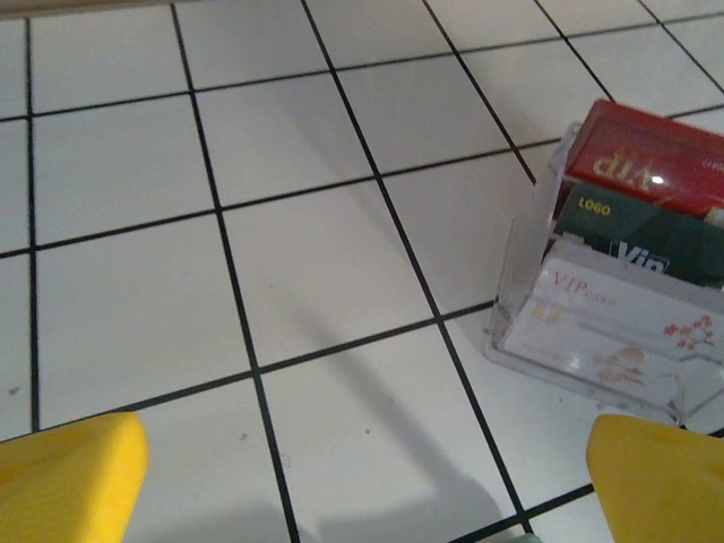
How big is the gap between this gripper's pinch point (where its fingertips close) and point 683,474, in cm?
5.5

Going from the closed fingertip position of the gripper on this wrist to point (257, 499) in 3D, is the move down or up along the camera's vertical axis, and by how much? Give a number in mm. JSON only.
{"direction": "down", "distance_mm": 65}

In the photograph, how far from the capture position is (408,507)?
20.0 centimetres

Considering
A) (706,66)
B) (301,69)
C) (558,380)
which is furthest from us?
(706,66)

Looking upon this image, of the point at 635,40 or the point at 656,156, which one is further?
the point at 635,40

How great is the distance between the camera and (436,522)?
19.8 cm

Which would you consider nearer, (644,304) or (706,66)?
(644,304)

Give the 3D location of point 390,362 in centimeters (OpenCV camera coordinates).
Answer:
(1.6, 4.5, 23.0)

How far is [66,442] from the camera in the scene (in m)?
0.077

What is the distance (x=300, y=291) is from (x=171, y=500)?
4.48 inches

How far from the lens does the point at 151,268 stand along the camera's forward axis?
241 mm

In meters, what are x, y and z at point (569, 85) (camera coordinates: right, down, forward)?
(0.161, -0.145, 0.340)

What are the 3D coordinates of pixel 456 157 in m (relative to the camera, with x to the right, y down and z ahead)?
(0.064, -0.077, 0.297)

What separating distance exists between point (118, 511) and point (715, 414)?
27.6cm

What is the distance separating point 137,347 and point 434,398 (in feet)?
0.493

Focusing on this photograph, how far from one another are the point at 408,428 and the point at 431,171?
0.527 ft

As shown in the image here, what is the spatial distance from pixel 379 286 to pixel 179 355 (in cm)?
10.9

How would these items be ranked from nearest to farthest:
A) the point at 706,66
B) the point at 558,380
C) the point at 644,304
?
the point at 644,304, the point at 558,380, the point at 706,66

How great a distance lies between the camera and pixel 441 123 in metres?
0.309

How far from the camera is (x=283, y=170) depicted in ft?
0.916

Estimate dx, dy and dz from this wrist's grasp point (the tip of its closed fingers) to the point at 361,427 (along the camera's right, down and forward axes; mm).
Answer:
(-1, 39, 120)

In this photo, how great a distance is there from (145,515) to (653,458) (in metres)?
0.196

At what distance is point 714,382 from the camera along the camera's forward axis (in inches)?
8.21

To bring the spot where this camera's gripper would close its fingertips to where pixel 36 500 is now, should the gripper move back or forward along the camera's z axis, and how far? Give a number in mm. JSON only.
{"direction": "back", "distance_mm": 29}

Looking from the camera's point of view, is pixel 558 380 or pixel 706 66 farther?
pixel 706 66

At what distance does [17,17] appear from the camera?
1.047 ft

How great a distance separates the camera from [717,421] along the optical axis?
231 millimetres
